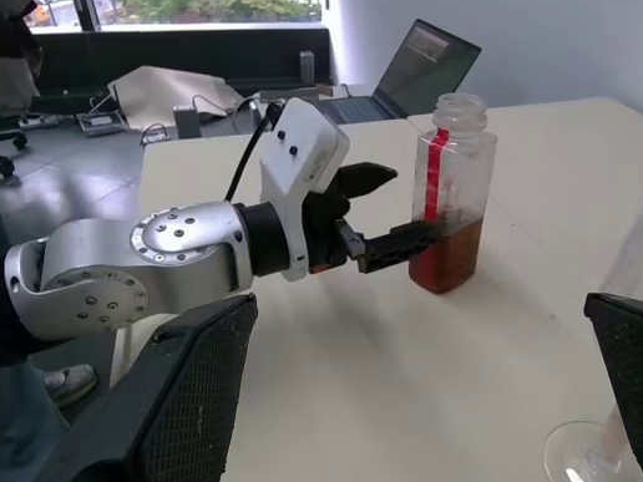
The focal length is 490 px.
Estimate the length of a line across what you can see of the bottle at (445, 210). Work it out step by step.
Actual size ≈ 15.7 cm
Opposite edges: (432, 291), (465, 93)
Size in pixels = √((465 - 432)² + (291 - 93)²) = 201 px
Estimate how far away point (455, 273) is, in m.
0.408
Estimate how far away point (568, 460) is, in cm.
29.5
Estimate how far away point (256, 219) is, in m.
0.310
